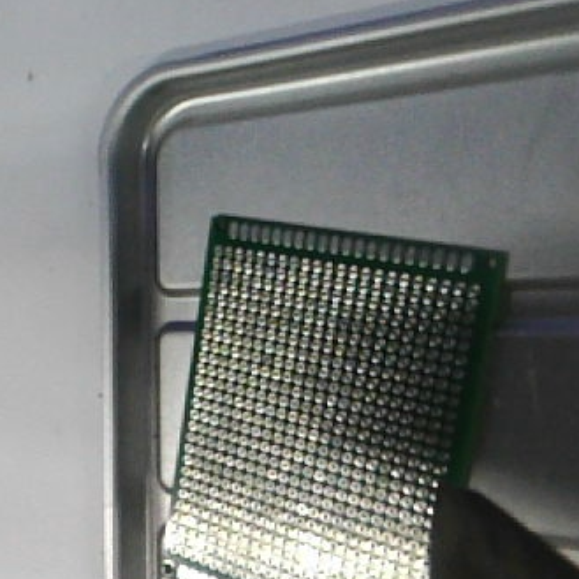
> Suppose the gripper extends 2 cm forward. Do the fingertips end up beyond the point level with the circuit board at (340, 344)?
No.
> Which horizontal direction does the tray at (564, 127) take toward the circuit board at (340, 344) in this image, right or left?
Left.
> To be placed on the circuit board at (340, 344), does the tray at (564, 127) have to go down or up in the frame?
Down.
